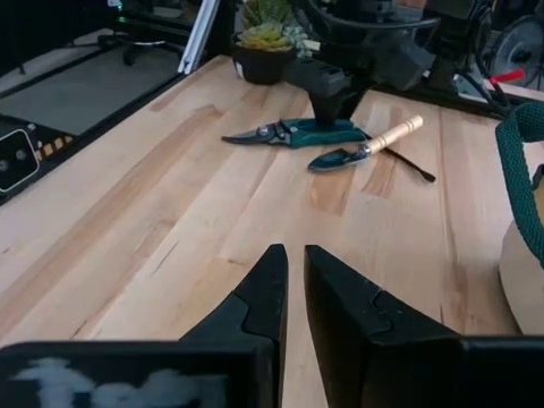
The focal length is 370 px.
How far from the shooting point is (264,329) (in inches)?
2.40

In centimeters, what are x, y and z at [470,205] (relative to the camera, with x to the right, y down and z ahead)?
(20.5, 0.2, 38.2)

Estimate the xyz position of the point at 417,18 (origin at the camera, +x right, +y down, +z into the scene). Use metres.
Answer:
(0.152, -0.193, 0.384)

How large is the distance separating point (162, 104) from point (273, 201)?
0.22 meters

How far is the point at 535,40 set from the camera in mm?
2650

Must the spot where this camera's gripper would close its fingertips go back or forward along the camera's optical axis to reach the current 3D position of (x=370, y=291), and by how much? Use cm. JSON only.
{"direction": "back", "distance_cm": 3.4}

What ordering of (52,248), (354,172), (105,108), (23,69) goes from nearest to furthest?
(52,248)
(354,172)
(105,108)
(23,69)

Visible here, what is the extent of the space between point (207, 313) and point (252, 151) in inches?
8.23

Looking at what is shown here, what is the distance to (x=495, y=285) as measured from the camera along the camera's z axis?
302 millimetres

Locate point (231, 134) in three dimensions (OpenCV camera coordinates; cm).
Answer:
(-4.7, -8.2, 43.4)

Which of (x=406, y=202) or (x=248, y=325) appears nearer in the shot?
(x=248, y=325)

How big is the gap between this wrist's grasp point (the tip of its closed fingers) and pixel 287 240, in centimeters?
20.4

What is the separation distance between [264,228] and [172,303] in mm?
102

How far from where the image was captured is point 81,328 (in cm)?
23.3

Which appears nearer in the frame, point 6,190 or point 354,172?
point 6,190

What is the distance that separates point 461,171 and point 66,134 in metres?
1.92

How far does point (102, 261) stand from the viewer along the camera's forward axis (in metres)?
0.27

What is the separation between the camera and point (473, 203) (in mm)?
384

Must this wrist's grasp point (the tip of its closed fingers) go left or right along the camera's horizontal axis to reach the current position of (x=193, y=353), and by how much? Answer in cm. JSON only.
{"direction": "left", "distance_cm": 1.7}

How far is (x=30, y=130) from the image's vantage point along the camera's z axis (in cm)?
31.3

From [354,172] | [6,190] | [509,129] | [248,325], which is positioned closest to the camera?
[248,325]

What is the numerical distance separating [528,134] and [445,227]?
0.482 feet

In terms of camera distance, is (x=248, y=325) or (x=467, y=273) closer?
(x=248, y=325)

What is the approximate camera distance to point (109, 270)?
0.882 feet

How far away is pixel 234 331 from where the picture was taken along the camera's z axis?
6.0 cm

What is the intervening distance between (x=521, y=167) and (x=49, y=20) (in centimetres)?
328.4

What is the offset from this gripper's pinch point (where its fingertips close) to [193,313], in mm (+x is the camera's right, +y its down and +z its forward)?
(-63, 57, 142)
